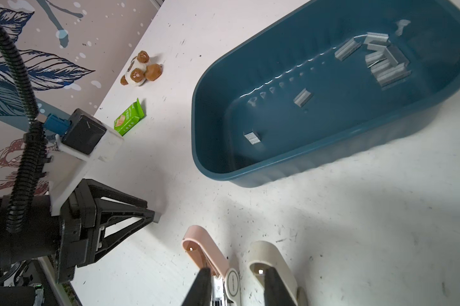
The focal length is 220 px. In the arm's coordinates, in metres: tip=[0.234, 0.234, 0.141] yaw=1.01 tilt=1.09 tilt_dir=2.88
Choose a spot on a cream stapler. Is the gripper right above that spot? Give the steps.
Cream stapler: at (270, 257)
Spot straight below the gripper: (308, 284)
Offset right in the image ≈ -0.008 m
Offset up in the image ≈ 0.014 m
Image right, in the arm's axes = (cos(yaw), sin(yaw)) = (cos(1.01), sin(1.01)) = (0.532, 0.847)
Image up, in the arm's axes = (-sin(yaw), cos(yaw)) = (-0.847, 0.532)
Move = offset right × image right + offset up × image up = -0.008 × (0.532, 0.847) + 0.014 × (-0.847, 0.532) = (-0.016, 0.001) m
Target = tip + move = (0.234, 0.234) + (-0.016, 0.001) = (0.218, 0.235) m
Distance to move = √((-0.016)² + 0.001²) = 0.016 m
Lined up (within 0.02 m)? 0.016 < 0.02, so yes
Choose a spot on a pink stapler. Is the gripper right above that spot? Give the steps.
Pink stapler: at (201, 248)
Spot straight below the gripper: (308, 284)
Offset right in the image ≈ -0.072 m
Offset up in the image ≈ 0.027 m
Image right, in the arm's axes = (cos(yaw), sin(yaw)) = (cos(1.01), sin(1.01)) = (0.532, 0.847)
Image up, in the arm's axes = (-sin(yaw), cos(yaw)) = (-0.847, 0.532)
Move = offset right × image right + offset up × image up = -0.072 × (0.532, 0.847) + 0.027 × (-0.847, 0.532) = (-0.061, -0.047) m
Target = tip + move = (0.234, 0.234) + (-0.061, -0.047) = (0.173, 0.187) m
Distance to move = √((-0.061)² + (-0.047)²) = 0.077 m
Lined up (within 0.02 m)? 0.077 ≥ 0.02, so no
